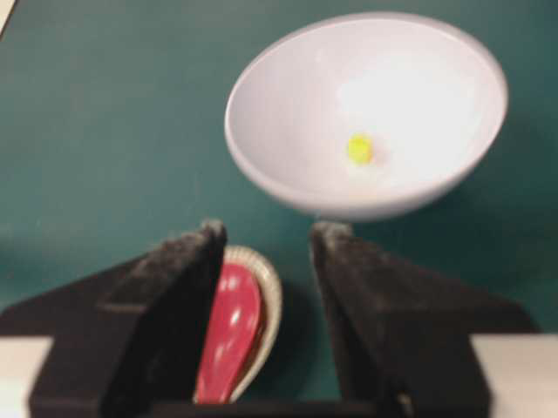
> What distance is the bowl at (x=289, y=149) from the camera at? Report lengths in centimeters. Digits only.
35.8
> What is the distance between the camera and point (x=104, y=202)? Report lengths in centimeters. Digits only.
39.7
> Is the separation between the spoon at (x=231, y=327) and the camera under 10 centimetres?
Nope
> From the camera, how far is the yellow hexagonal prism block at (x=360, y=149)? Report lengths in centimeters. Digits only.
35.0
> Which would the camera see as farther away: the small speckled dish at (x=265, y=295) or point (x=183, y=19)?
point (x=183, y=19)
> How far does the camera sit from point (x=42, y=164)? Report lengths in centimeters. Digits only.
43.1
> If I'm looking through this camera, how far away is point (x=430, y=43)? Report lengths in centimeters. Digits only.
34.7
